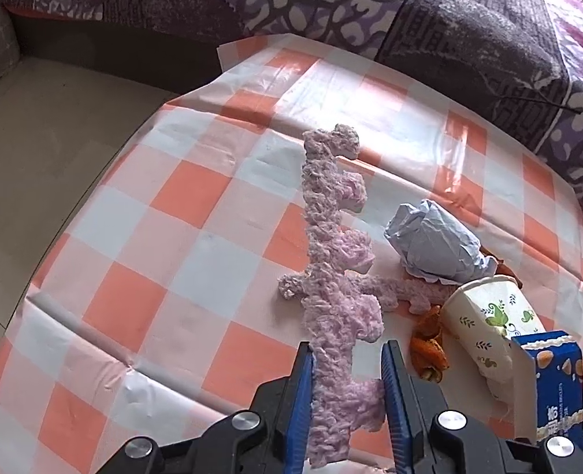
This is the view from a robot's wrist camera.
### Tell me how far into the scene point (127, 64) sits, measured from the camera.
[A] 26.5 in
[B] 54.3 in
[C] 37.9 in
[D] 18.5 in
A

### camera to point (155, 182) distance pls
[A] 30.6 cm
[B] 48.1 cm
A

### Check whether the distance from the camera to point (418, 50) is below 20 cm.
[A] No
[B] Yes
A

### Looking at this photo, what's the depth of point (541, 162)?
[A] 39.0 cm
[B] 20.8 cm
A

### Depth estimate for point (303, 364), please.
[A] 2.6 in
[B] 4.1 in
B

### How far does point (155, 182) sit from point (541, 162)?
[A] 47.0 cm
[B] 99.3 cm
A

